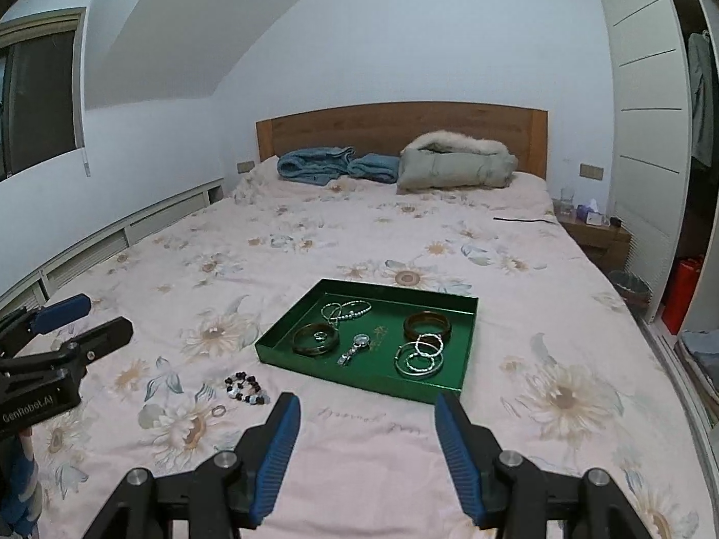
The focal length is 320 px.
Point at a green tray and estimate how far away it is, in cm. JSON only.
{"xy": [396, 301], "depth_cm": 57.1}
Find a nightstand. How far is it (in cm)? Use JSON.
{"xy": [604, 246], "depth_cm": 127.4}
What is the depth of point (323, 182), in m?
1.55
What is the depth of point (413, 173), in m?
1.30
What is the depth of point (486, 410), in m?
0.35
